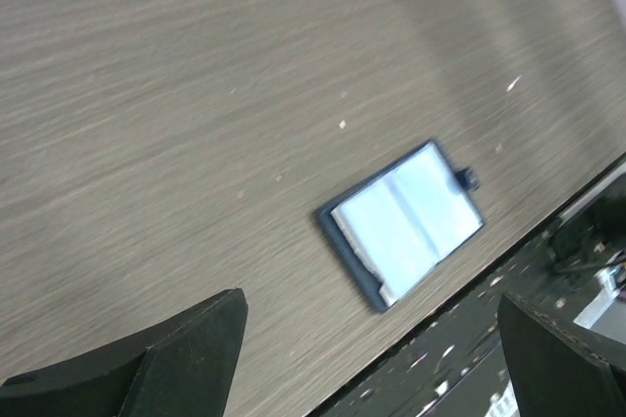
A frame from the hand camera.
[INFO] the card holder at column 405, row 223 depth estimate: 0.393 metres
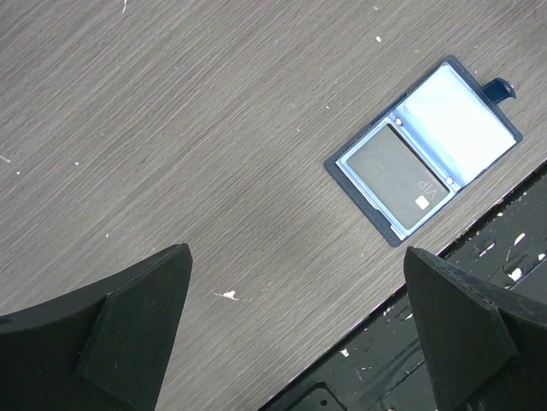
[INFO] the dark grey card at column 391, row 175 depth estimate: 0.335 metres
